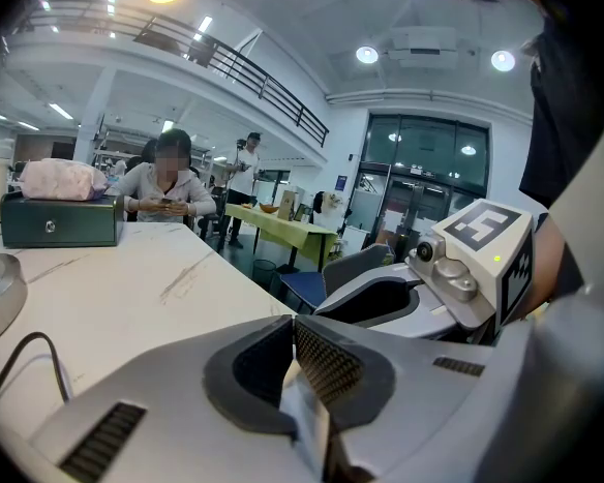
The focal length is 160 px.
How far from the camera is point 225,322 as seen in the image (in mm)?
140

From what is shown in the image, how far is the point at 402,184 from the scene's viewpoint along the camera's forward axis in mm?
3670

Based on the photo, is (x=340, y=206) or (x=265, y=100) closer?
(x=265, y=100)

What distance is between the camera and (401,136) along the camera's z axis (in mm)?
3579

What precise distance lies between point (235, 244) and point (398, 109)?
5.457m

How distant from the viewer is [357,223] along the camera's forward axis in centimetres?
441.4

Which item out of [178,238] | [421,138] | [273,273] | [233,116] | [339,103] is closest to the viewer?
[178,238]

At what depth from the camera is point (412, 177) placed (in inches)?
138.15

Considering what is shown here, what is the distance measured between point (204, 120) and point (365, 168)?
14.256 ft

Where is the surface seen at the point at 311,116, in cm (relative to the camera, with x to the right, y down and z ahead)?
(32.7, -359.0, 378.2)

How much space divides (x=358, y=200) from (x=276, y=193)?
9.143 feet

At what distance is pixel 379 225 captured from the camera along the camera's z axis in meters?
4.096

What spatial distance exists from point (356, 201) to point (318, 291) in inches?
159.91

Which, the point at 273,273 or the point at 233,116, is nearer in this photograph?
the point at 273,273

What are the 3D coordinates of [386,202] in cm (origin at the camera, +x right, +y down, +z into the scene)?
(230.2, -106.2, 395.0)

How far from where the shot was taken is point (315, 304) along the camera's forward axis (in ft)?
2.612

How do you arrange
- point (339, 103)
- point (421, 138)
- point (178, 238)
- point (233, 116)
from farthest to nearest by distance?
point (339, 103), point (421, 138), point (233, 116), point (178, 238)

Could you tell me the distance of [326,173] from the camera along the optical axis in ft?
15.352

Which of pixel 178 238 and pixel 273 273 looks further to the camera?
pixel 273 273

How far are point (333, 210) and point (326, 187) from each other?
33.13 inches

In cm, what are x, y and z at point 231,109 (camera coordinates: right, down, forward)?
(-122.0, -235.7, 210.6)

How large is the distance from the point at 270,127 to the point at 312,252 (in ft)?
9.418

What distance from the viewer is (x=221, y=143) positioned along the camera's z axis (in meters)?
3.963
